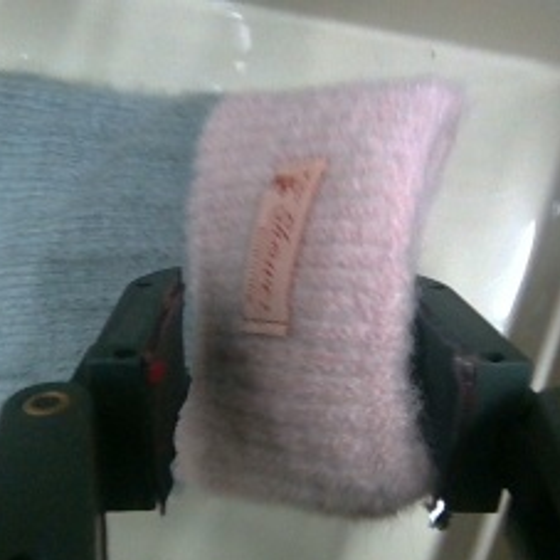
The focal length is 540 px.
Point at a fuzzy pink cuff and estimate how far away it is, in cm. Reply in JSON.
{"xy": [317, 344], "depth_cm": 9.1}
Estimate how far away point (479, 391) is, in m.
0.073
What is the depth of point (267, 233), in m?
0.094
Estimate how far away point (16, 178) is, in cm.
14.6
